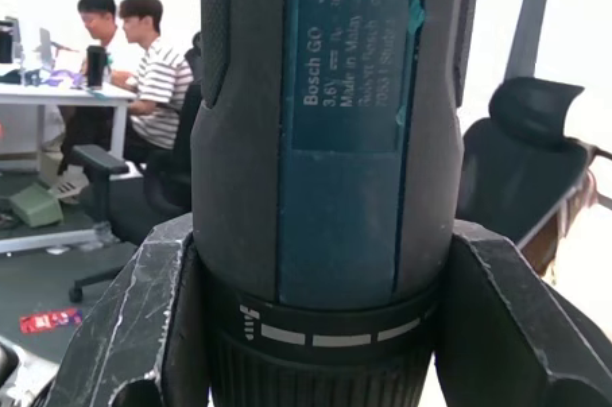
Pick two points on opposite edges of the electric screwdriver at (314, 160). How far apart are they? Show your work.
Actual size ≈ 3.5 cm
Endpoints: (192, 157), (459, 164)
Size in the image = sqrt((459 - 192)^2 + (164 - 157)^2) = 267 px
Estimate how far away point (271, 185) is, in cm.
6.5
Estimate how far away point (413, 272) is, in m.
0.07
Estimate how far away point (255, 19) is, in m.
0.06
